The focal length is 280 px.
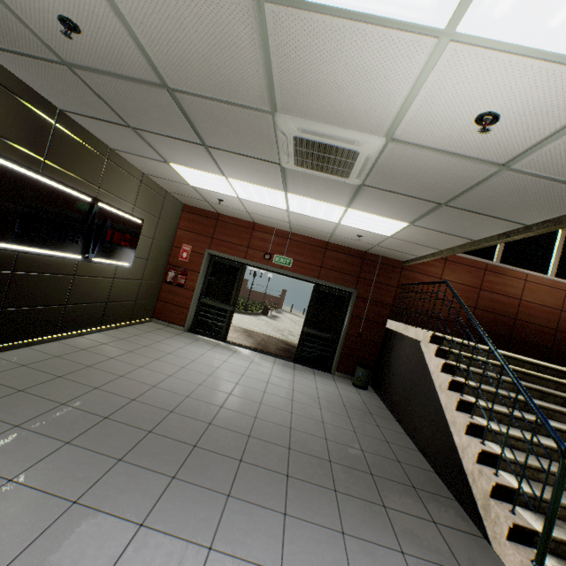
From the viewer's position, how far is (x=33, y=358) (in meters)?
3.85

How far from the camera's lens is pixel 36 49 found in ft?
8.21

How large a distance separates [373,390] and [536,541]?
435cm

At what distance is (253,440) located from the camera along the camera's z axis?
3.33 metres

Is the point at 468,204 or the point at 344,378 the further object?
the point at 344,378

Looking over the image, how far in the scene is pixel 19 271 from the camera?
3742 millimetres

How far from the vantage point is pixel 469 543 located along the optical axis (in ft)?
8.64

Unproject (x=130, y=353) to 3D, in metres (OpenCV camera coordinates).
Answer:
(-2.69, 1.24, 4.98)

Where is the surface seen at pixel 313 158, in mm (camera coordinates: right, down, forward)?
(323, -1315, 2994)

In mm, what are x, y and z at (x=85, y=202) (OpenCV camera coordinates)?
(-3077, -1260, 4406)

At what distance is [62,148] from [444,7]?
4576 mm

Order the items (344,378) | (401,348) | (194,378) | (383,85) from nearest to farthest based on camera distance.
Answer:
(383,85) < (194,378) < (401,348) < (344,378)

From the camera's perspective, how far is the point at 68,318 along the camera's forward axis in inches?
188

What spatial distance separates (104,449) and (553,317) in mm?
9492

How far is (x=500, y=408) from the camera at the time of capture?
3.78 metres

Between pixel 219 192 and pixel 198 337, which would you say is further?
pixel 198 337

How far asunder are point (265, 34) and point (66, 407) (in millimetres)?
3809

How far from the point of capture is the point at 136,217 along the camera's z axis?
18.9 feet

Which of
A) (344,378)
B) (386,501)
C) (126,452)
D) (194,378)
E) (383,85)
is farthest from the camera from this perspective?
(344,378)

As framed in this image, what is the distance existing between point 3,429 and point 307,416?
3512 mm

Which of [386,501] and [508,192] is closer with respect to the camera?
[508,192]

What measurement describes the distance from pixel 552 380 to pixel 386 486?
3.43 metres

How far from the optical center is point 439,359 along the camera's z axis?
4395mm
